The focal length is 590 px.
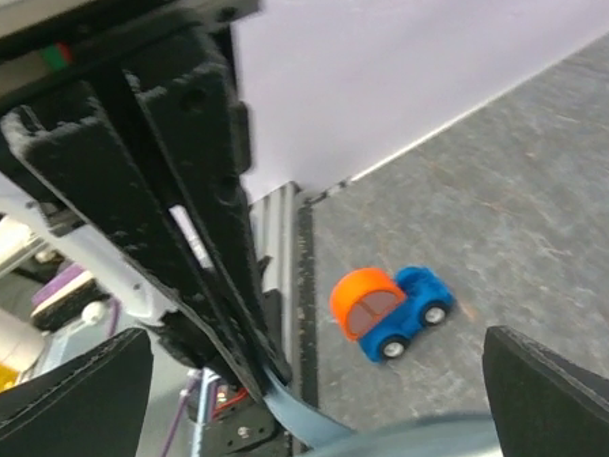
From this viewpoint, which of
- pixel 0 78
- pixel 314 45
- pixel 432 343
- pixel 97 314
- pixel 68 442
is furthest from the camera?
pixel 97 314

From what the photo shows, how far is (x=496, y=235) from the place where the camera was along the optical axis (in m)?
0.555

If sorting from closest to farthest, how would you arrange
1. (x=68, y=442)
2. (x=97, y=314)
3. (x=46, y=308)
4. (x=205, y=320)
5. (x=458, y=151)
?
(x=68, y=442), (x=205, y=320), (x=458, y=151), (x=97, y=314), (x=46, y=308)

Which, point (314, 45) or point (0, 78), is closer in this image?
point (0, 78)

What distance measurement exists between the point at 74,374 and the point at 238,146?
0.078 meters

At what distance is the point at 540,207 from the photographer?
545 millimetres

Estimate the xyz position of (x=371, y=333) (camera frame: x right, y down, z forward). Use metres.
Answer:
(0.061, 0.096, 0.525)

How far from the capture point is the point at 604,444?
0.083m

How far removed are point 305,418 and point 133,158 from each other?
0.107m

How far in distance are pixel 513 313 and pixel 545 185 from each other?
144 mm

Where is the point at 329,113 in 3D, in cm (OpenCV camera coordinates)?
(3.4, -15.1, 78.8)

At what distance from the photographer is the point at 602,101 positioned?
584mm

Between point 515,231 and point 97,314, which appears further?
point 97,314

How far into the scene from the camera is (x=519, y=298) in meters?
0.491

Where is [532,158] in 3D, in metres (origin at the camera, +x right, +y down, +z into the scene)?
(0.231, -0.070, 0.592)

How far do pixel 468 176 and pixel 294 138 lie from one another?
0.269 m

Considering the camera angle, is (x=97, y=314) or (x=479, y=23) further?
(x=97, y=314)

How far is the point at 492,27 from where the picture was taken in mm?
709

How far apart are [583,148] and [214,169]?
0.496m

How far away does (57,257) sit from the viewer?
1489 mm

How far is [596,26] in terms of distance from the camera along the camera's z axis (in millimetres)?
670

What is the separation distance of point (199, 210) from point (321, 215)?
1.978 feet

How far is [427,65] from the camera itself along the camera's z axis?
0.741 m
